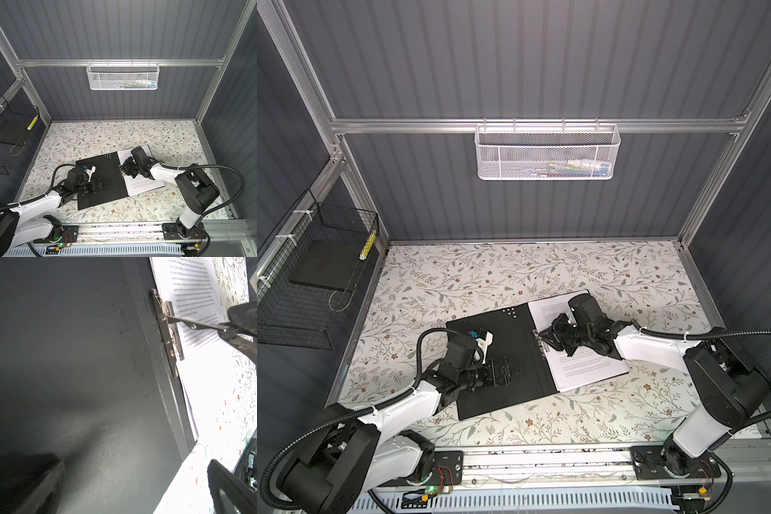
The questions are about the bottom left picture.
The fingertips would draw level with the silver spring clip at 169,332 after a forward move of 12.1 centimeters.
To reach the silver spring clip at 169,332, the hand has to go right.
